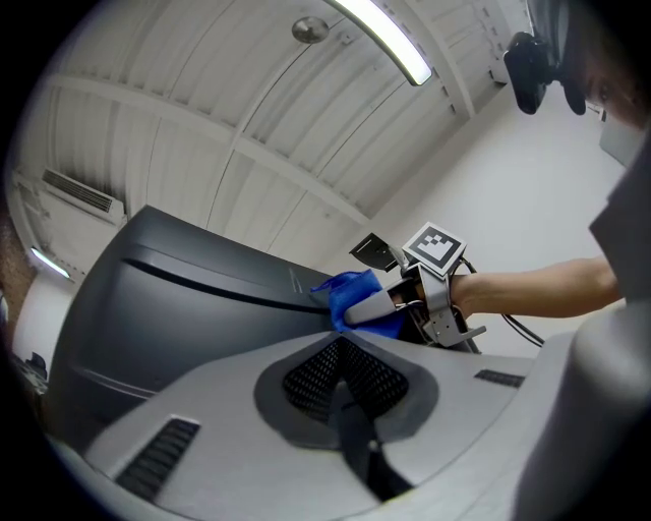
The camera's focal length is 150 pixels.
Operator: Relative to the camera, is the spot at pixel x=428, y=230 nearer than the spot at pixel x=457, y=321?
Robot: Nope.
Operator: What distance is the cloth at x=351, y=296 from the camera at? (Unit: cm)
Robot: Around 21.9 centimetres.
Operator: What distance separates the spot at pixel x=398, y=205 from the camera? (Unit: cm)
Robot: Around 141.3 centimetres.
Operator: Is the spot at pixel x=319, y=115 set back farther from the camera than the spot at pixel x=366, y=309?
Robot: Yep.
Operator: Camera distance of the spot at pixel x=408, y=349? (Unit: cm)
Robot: Around 7.2 centimetres.
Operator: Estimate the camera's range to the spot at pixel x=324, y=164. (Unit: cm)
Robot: Around 127.0 centimetres.
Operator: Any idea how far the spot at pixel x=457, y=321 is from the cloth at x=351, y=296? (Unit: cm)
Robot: Around 14.7 centimetres.
